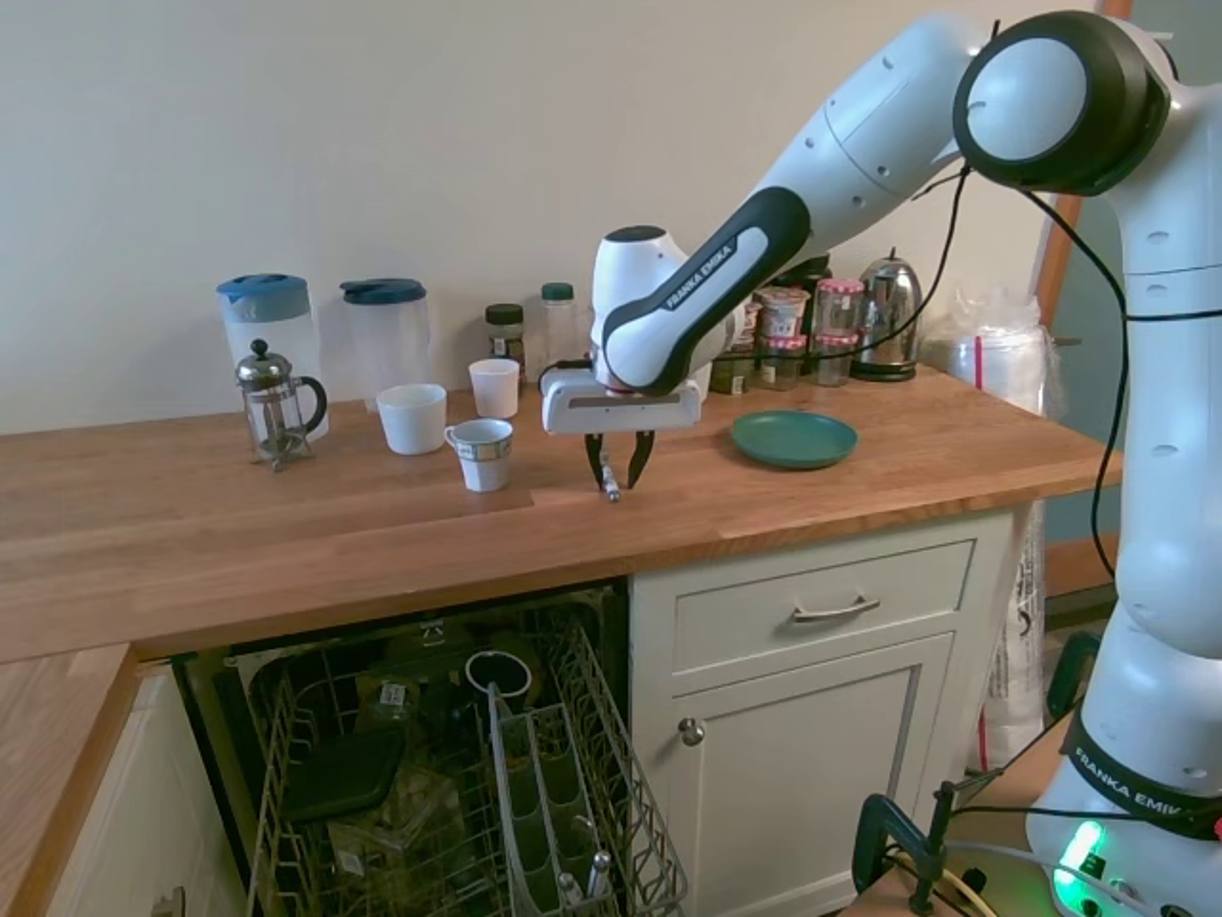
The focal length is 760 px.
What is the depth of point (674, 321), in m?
0.706
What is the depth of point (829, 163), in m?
0.614
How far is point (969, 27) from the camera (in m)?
0.544
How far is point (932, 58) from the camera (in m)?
0.546
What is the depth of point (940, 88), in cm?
55.1
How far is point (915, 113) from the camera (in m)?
0.564
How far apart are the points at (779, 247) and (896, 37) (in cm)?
17.1
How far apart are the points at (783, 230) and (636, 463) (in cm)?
43.1
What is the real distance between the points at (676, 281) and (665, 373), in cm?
8.9
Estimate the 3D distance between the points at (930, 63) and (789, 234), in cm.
15.2
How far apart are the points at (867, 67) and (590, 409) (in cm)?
47.4
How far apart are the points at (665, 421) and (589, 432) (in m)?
0.097
